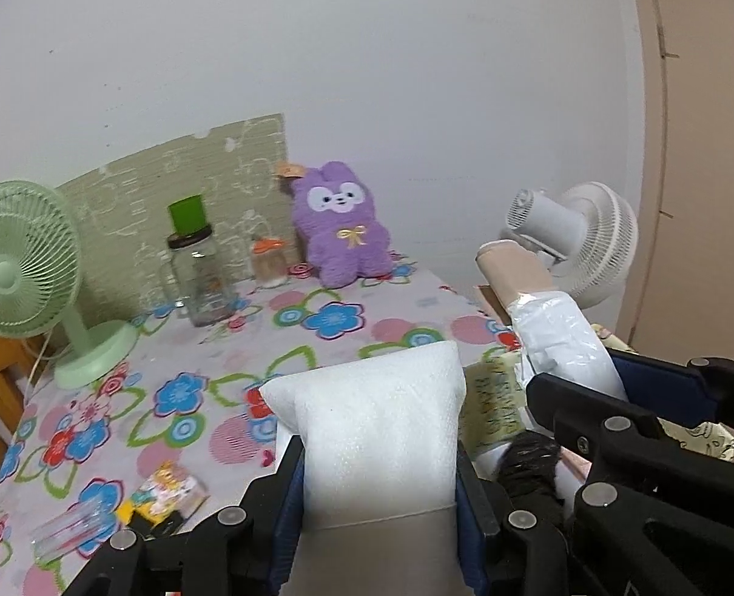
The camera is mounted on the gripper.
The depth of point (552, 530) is 0.06 meters.
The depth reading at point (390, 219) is 0.73 meters.
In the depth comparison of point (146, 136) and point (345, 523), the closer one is point (345, 523).
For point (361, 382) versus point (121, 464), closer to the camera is point (361, 382).
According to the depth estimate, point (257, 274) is 0.60 meters from the camera.
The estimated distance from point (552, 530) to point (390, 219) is 0.70 meters.
